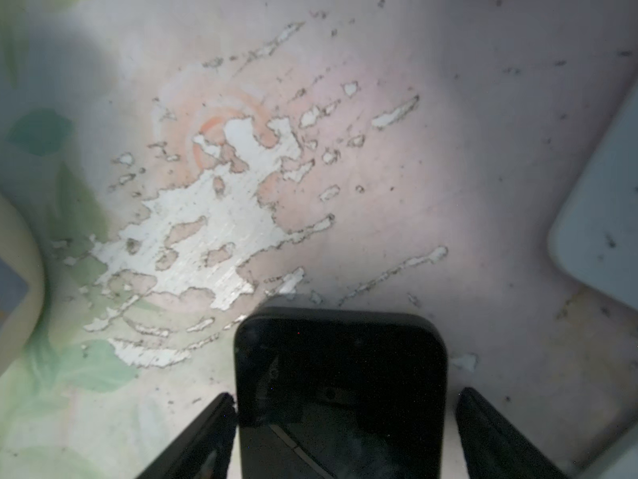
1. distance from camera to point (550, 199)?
7.9 centimeters.
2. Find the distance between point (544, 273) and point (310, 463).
10.1 centimeters.
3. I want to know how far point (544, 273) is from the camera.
8.1 centimeters.
